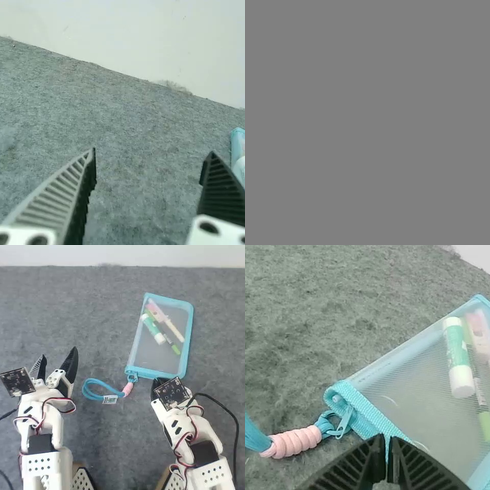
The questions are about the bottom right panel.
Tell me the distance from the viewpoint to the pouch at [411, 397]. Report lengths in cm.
Roughly 27.1 cm from the viewpoint.
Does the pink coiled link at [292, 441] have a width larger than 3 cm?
No
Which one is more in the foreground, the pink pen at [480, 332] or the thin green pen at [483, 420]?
The nearer one is the thin green pen.
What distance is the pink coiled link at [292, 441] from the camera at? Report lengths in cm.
Maybe 20.2 cm.
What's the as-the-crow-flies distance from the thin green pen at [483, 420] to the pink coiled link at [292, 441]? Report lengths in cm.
Roughly 16.9 cm.
